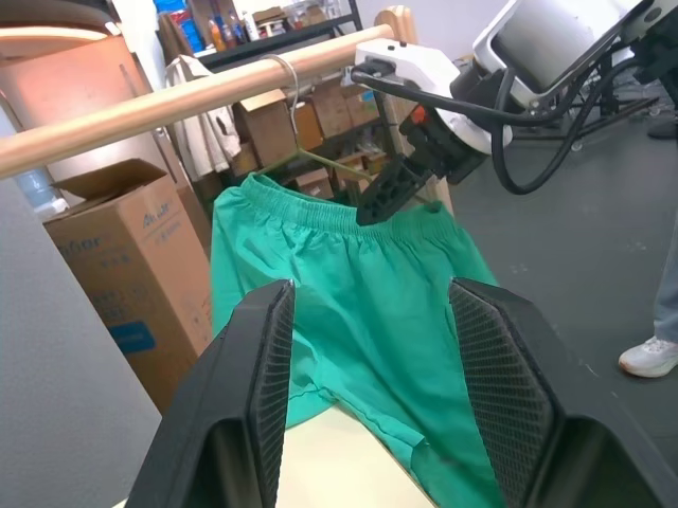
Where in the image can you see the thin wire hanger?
(295, 84)

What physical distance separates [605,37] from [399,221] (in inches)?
7.85

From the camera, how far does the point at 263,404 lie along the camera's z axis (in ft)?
0.22

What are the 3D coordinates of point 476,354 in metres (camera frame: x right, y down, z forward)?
(0.029, 0.021, 0.089)

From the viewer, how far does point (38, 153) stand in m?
0.32

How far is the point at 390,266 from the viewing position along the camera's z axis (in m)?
0.38

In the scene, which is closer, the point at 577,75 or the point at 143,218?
the point at 577,75

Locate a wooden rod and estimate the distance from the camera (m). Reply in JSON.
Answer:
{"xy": [160, 106], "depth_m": 0.340}

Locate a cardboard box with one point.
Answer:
(118, 266)

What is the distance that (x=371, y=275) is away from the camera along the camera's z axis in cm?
37.8

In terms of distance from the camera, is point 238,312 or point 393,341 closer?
point 238,312

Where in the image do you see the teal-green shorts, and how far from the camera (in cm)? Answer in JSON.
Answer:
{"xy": [360, 287], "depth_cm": 38.6}

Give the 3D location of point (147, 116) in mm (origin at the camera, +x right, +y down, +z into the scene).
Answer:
(-155, -113, 338)

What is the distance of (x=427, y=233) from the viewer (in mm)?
377

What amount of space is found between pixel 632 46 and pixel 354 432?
1.122 feet

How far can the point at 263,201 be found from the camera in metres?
0.41

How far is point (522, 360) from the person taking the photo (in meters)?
0.07

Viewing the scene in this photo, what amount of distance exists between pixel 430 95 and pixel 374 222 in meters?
0.12

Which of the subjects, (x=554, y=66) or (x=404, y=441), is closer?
(x=554, y=66)

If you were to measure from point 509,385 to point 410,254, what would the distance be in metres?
0.31

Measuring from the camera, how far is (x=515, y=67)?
0.811 ft
